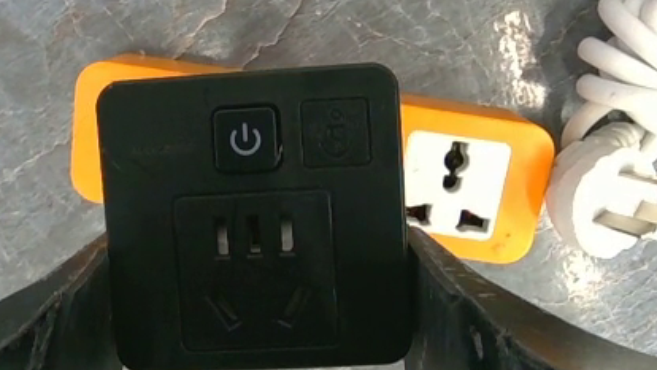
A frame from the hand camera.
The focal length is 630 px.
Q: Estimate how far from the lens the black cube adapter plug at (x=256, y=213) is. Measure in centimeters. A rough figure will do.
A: about 12 centimeters
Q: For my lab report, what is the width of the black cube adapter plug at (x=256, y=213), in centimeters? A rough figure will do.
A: about 6 centimeters
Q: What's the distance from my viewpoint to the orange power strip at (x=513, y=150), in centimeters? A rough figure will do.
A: about 20 centimeters
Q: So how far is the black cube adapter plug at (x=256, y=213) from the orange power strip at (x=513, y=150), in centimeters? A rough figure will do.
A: about 11 centimeters
